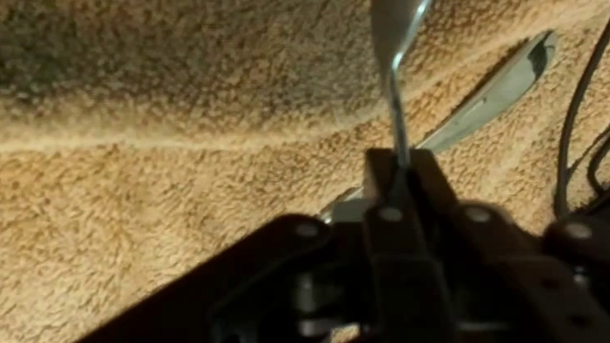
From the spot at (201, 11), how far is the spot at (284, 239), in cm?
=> 6.7 centimetres.
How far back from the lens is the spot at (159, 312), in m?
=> 0.097 metres.
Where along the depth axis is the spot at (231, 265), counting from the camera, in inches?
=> 4.3 inches.
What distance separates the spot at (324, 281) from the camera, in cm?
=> 12.2 centimetres.
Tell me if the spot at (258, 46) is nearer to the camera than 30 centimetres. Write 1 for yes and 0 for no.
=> 1
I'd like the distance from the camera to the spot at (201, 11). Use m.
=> 0.152 metres.
